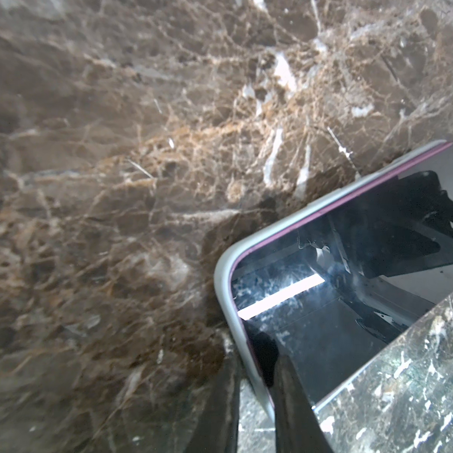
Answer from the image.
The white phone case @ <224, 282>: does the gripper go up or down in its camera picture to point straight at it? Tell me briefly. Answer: Go up to aim at the white phone case @ <224, 282>.
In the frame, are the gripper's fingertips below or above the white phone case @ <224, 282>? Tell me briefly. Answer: The gripper's fingertips appear below the white phone case @ <224, 282> in the frame.
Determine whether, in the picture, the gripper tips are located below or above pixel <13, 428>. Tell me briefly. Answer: In the picture, the gripper tips are above pixel <13, 428>.
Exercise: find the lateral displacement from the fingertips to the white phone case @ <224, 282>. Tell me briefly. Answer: About 1.0 cm to the left, I think.
